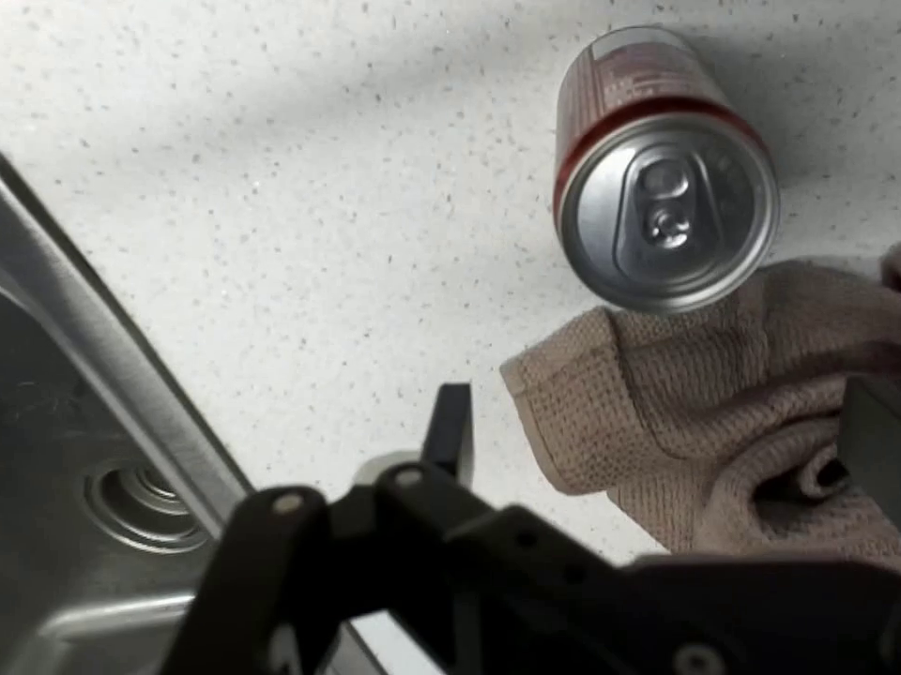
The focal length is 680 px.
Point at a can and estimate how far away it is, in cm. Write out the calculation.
Pixel: (665, 202)
Edges: (561, 242), (734, 112)
Apparent size = √((734 - 561)² + (242 - 112)²) = 216 px
Real size ≈ 4.9 cm
Depth = focal length × real size / apparent size = 680 × 4.9 / 216 = 15.4 cm
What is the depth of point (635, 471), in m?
0.302
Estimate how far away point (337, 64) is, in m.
0.253
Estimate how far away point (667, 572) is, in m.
0.091
